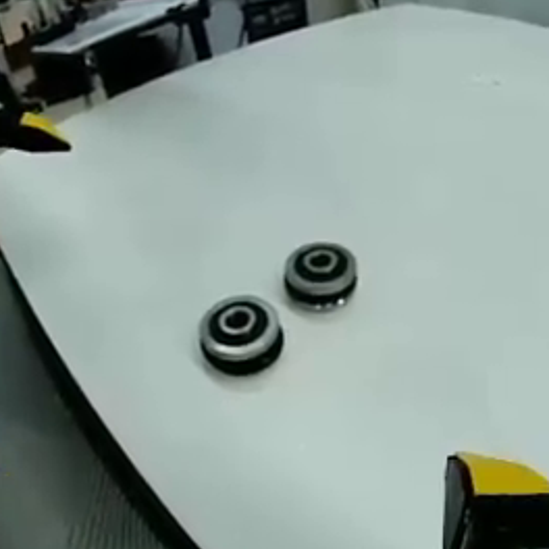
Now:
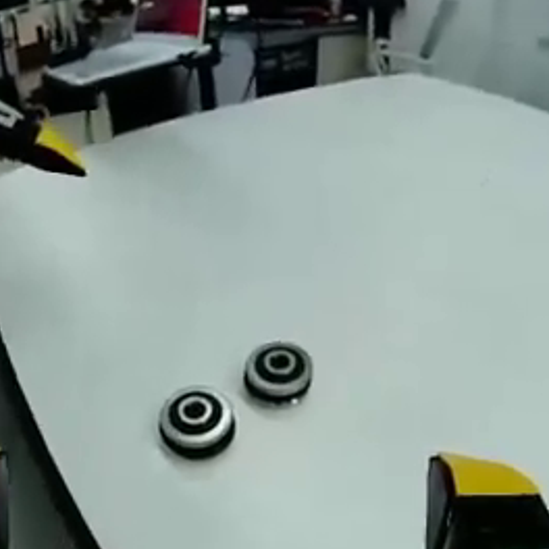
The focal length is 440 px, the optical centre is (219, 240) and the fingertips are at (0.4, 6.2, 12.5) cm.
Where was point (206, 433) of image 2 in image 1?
[252, 343]
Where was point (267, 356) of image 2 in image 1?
[306, 257]
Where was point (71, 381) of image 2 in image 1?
[98, 318]
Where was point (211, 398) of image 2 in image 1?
[253, 306]
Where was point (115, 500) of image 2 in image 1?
[160, 433]
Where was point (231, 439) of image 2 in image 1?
[279, 348]
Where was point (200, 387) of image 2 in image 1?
[241, 297]
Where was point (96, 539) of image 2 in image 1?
[148, 483]
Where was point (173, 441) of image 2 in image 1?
[216, 356]
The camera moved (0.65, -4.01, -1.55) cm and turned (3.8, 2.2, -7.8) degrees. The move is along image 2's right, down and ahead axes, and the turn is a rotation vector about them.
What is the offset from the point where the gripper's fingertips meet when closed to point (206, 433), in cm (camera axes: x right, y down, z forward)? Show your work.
Match in image 1: (252, 343)
Lens distortion: too large to triangulate
Estimated depth ≈ 22.8 cm
Right of the camera ≈ -0.7 cm
Down from the camera ≈ 10.7 cm
From the fingertips = (right, down, depth) − fingertips = (-0.7, 10.7, 22.8) − (0.4, 6.2, 12.5) = (-1.1, 4.5, 10.3) cm
Is that point where the fingertips would close? no
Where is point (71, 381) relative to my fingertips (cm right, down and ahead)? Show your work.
Match in image 1: (98, 318)
Lens distortion: too large to triangulate
Estimated depth ≈ 28.3 cm
Right of the camera ≈ -10.3 cm
Down from the camera ≈ 9.8 cm
From the fingertips = (right, down, depth) − fingertips = (-10.3, 9.8, 28.3) − (0.4, 6.2, 12.5) = (-10.7, 3.6, 15.8) cm
Is that point where the fingertips would close? no
